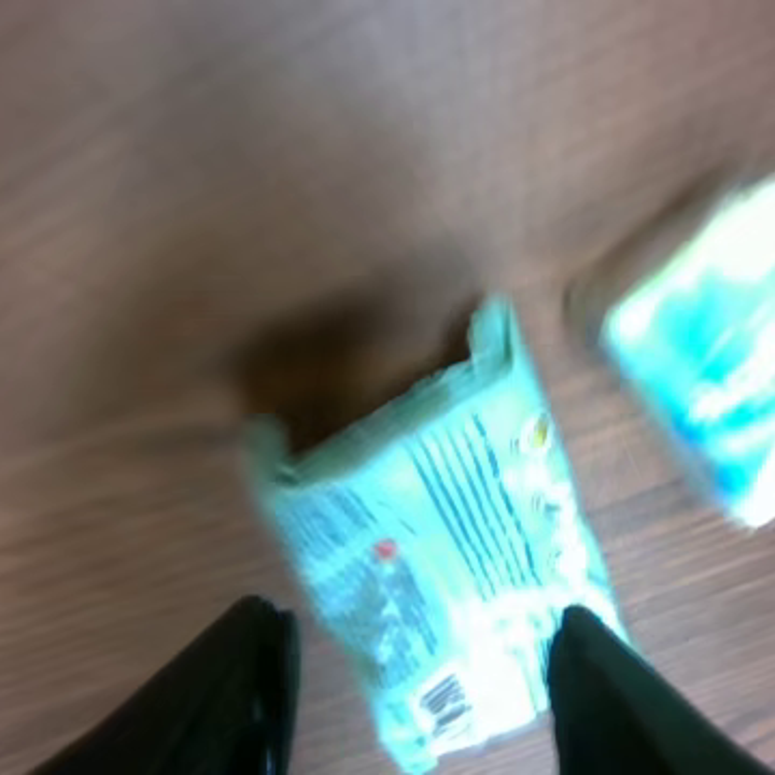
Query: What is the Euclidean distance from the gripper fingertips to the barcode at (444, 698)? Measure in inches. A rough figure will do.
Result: 4 in
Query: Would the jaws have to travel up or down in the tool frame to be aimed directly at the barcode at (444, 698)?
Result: down
